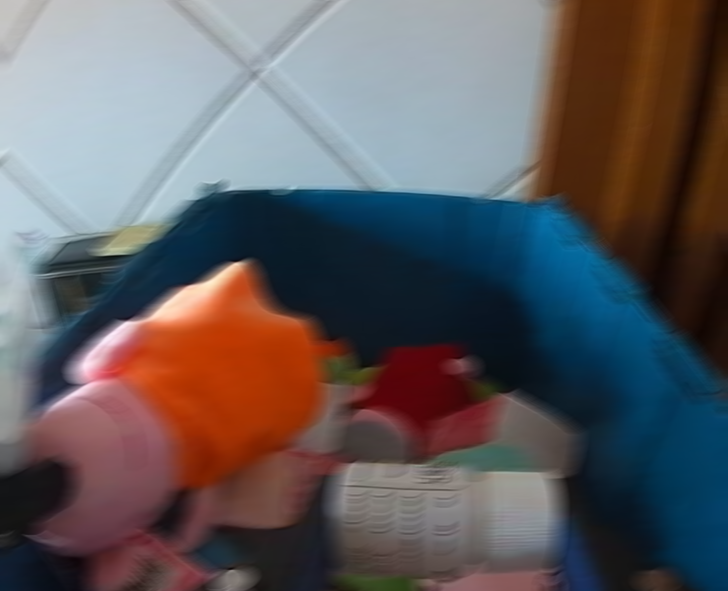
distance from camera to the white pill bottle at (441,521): 9.8 centimeters
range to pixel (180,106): 70.1 centimeters
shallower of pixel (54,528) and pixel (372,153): pixel (54,528)
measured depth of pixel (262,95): 70.1 centimeters
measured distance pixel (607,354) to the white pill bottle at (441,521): 28.9 centimeters
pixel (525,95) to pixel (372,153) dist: 26.0 centimeters
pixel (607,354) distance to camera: 33.3 centimeters
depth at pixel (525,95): 70.1 centimeters
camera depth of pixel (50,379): 22.9 centimeters
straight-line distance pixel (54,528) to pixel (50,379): 11.4 centimeters
